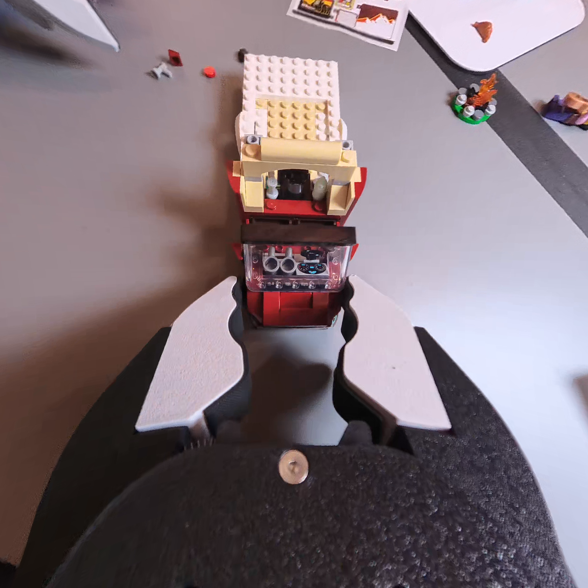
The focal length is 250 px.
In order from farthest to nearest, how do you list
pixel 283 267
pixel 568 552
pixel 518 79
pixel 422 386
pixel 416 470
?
pixel 518 79 → pixel 568 552 → pixel 283 267 → pixel 422 386 → pixel 416 470

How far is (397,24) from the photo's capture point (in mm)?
212

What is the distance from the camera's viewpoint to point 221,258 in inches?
6.35

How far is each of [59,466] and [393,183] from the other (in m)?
0.216

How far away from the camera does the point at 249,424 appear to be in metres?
0.142

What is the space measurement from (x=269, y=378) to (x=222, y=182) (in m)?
0.136

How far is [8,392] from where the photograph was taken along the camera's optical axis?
13.5 cm

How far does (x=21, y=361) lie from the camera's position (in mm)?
139

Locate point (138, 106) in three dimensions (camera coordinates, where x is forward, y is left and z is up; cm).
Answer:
(17.8, 11.3, 13.6)

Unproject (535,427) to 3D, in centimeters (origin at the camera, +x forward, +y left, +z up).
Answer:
(15.5, -15.2, -8.4)

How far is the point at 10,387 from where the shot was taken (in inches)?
5.35

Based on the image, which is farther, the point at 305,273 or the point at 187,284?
the point at 187,284

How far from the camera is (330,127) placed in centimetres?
16.0

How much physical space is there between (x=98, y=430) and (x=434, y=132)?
0.264 m

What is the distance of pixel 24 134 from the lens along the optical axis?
167mm

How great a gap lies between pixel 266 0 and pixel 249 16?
0.024 meters

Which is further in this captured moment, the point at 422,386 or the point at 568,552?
the point at 568,552

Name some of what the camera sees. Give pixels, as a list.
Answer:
- clear windshield [294,269]
